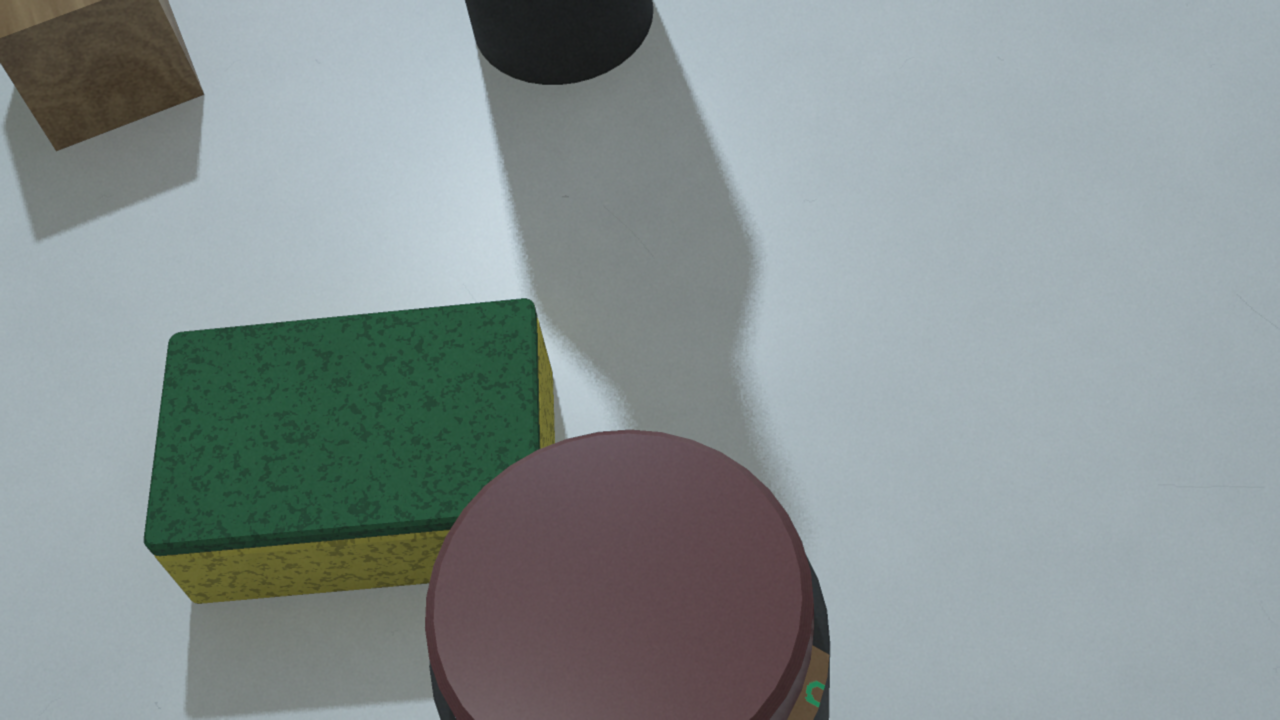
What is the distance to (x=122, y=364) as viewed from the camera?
46.6 centimetres

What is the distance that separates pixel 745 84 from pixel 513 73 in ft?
0.244

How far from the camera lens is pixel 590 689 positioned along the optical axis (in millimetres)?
269

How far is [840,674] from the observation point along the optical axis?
39.5cm

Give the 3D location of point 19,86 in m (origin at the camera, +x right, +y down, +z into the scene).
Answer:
(-0.190, -0.084, 0.487)

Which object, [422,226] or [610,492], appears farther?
[422,226]

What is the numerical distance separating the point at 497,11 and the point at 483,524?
0.790 ft

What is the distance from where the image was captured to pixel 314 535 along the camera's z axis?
39.0 centimetres

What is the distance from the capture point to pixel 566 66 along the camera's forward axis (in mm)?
500

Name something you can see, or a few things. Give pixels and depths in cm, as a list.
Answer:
- sponge [338,444]: 40.1 cm

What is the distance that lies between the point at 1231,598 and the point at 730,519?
0.577 ft

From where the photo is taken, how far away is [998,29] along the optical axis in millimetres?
502

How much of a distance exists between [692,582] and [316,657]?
0.548 feet

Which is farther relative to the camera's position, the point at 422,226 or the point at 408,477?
the point at 422,226

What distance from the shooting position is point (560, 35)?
0.488 metres

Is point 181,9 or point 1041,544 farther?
point 181,9

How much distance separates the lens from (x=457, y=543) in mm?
286

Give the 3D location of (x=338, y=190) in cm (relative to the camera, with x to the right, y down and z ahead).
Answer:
(-9.3, -5.3, 49.3)
